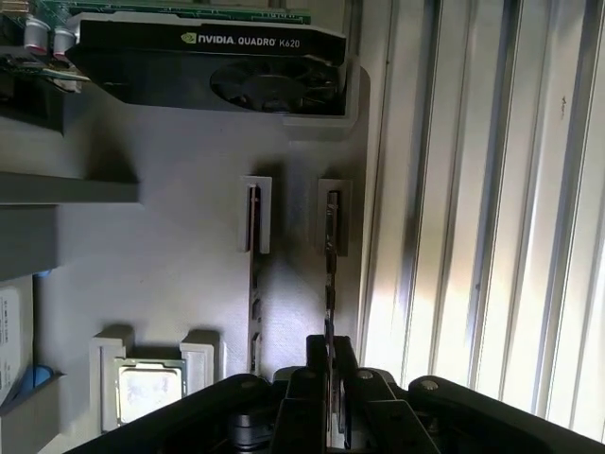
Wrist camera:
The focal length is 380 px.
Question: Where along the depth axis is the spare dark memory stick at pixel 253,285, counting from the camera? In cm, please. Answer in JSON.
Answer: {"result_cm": 18.3}

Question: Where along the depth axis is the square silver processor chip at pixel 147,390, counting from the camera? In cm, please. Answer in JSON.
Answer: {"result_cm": 18.9}

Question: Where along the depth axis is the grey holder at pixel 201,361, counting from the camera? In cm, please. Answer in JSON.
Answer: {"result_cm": 18.8}

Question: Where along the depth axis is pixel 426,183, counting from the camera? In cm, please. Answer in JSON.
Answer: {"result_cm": 19.1}

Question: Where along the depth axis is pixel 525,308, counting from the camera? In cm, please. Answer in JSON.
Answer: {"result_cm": 19.7}

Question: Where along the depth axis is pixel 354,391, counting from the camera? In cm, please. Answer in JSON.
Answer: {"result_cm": 10.8}

